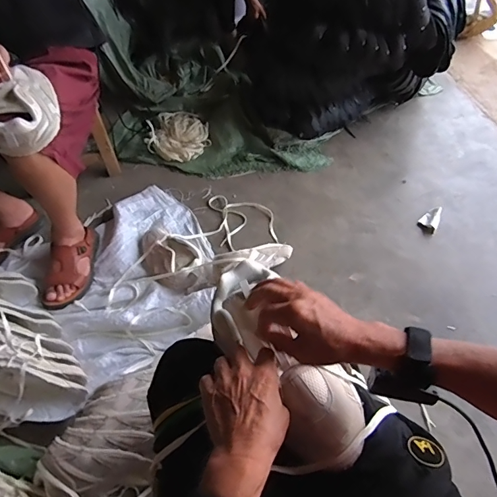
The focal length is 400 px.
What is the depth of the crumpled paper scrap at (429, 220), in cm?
151.2
